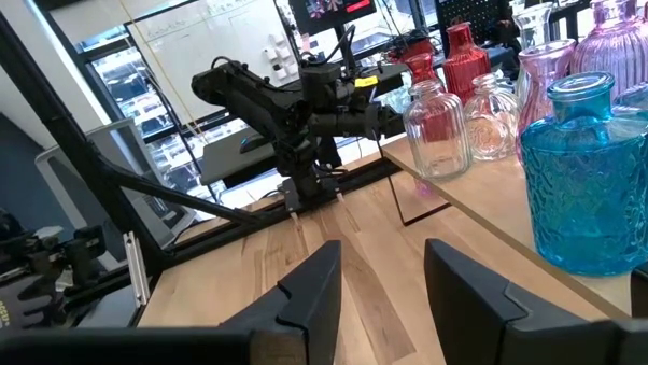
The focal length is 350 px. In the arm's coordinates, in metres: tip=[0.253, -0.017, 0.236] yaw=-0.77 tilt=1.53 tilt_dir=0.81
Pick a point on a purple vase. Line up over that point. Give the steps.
Purple vase: pixel (618, 50)
Where the gripper would land: below the picture
Gap right in the picture ≈ 0.196 m
Gap up in the picture ≈ 0.186 m
Picture right, in the arm's axes = (cos(yaw), sin(yaw)) = (cos(-0.77), sin(-0.77)) = (0.718, -0.696)
Picture up, in the arm's axes = (-sin(yaw), cos(yaw)) = (0.696, 0.718)
Move = gap right * picture right + gap up * picture up = 0.196 * (0.718, -0.696) + 0.186 * (0.696, 0.718) = (0.270, -0.003) m
Target = tip + move = (0.253, -0.017) + (0.270, -0.003) = (0.523, -0.020) m
Distance to move = sqrt(0.270^2 + (-0.003)^2) = 0.270 m
Lined up before the move (within 0.02 m)? 0.270 >= 0.02, so no
